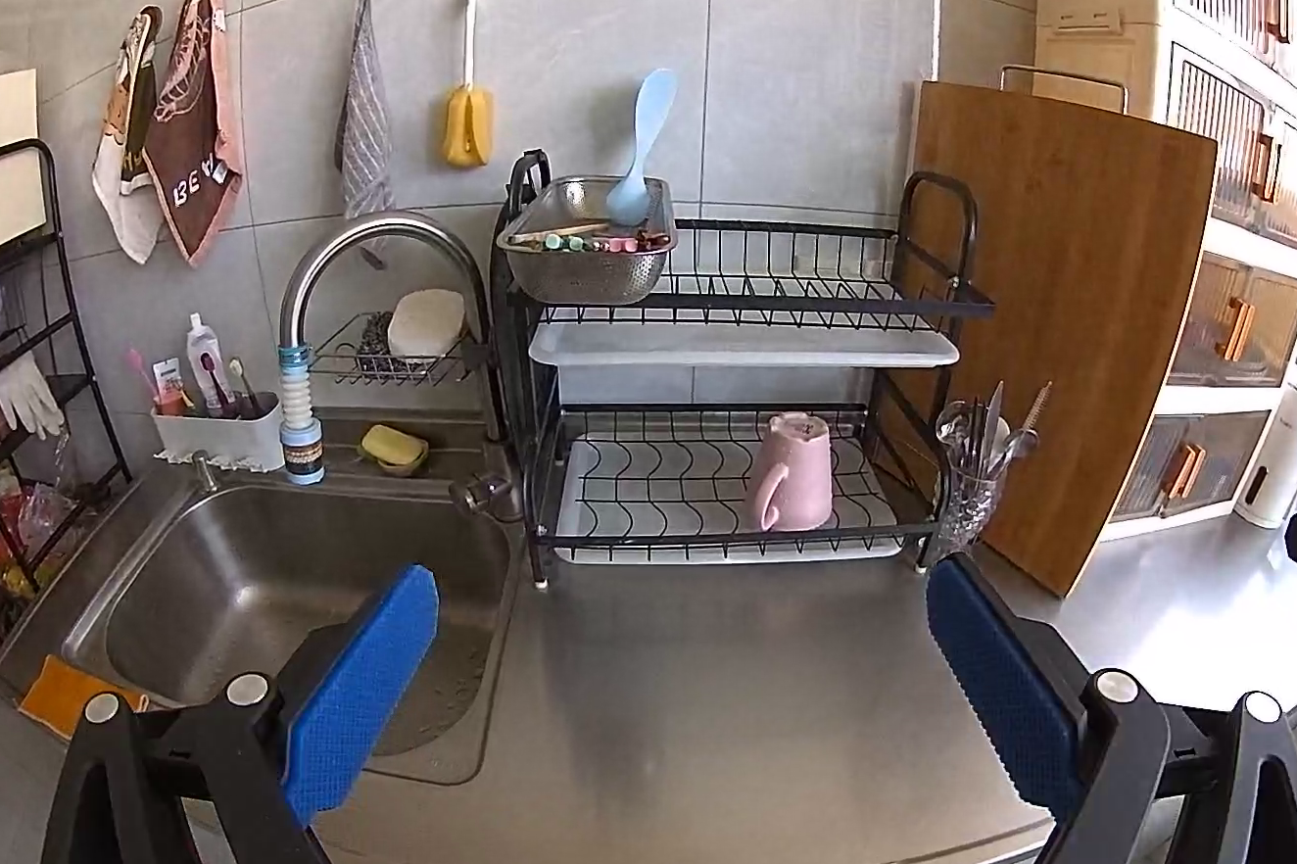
### Suppose a caption reads 'the metal colander appears on the right side of the upturned pink mug'. Is the caption correct?
A) yes
B) no
B

### Suppose the metal colander leans over sideways onto the upturned pink mug. Which side of the metal colander should be propped, left or right, camera's view?
A) right
B) left
A

### If pixel size alone were used to judge real size, would that method overestimate or underestimate the blue rice paddle relative to the metal colander?
A) underestimate
B) overestimate
A

